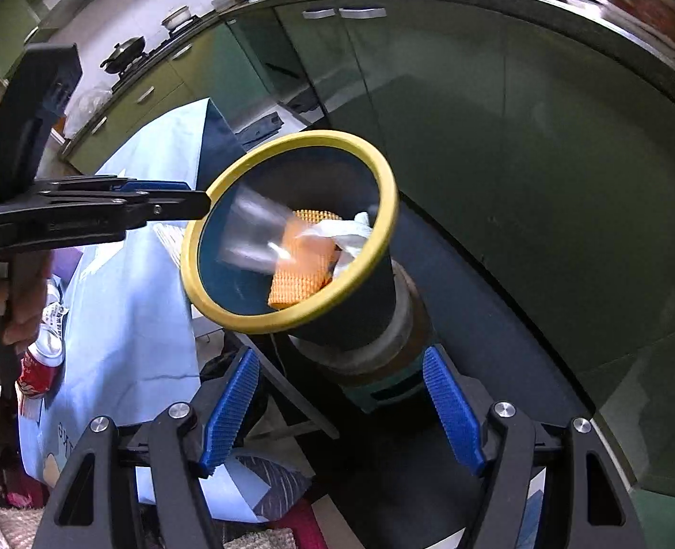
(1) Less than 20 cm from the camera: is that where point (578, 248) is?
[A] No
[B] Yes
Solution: [A]
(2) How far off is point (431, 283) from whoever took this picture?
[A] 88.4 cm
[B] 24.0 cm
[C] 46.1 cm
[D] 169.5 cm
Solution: [A]
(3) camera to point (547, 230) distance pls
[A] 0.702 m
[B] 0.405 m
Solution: [B]
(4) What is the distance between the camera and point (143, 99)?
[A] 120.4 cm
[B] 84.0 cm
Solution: [A]
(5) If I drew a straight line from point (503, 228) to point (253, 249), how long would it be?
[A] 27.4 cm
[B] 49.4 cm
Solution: [B]
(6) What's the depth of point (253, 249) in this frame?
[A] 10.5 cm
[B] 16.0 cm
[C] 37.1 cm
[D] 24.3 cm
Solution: [C]
